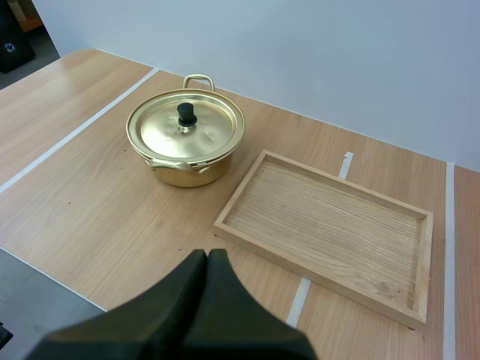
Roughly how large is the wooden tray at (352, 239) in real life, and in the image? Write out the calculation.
Actual span ≈ 25.9 cm
Edges: (239, 186), (428, 274)
Span in the image = sqrt((428 - 239)^2 + (274 - 186)^2) = 208 px
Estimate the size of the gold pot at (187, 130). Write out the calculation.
Actual span ≈ 16.4 cm
Edges: (159, 94), (222, 174)
Span in the image = sqrt((222 - 159)^2 + (174 - 94)^2) = 102 px
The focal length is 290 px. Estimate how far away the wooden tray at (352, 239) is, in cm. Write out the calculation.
Distance = focal length * actual span / span in the image = 290 * 25.9 / 208 = 36.1 cm
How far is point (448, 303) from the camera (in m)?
0.35
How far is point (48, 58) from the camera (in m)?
2.04
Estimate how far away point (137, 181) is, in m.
0.45
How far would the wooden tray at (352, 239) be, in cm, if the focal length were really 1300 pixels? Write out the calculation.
Distance = focal length * actual span / span in the image = 1300 * 25.9 / 208 = 161.9 cm
